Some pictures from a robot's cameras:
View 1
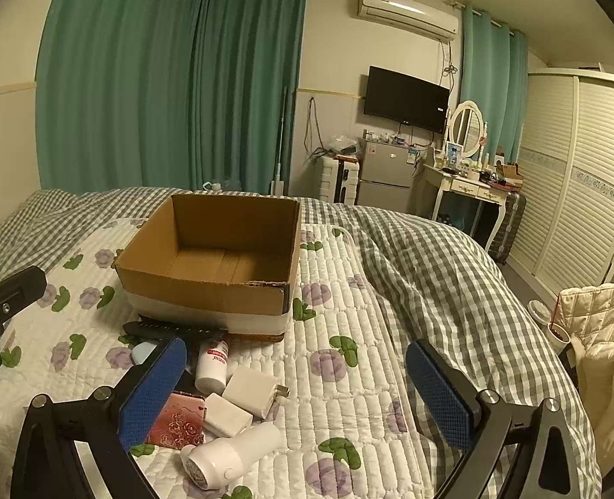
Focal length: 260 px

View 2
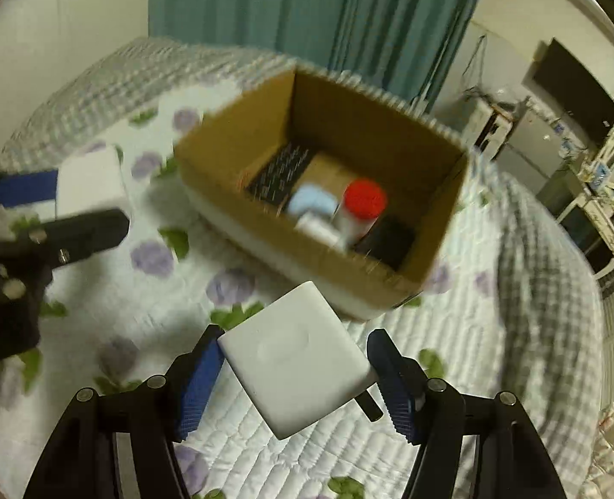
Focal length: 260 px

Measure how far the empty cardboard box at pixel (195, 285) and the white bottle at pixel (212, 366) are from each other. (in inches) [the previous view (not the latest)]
roughly 3.8 inches
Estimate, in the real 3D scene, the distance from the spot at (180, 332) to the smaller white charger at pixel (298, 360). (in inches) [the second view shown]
Best guess: 6.2 inches.
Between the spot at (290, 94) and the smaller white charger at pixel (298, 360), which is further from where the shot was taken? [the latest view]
That's the spot at (290, 94).
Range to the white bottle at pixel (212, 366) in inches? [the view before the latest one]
Looks like 10.5 inches.
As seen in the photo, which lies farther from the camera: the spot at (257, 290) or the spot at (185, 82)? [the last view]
The spot at (185, 82) is the more distant one.
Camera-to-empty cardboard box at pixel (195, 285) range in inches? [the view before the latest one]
I'd estimate 10.4 inches.
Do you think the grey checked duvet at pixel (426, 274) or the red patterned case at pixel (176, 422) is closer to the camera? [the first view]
Pretty sure it's the red patterned case.
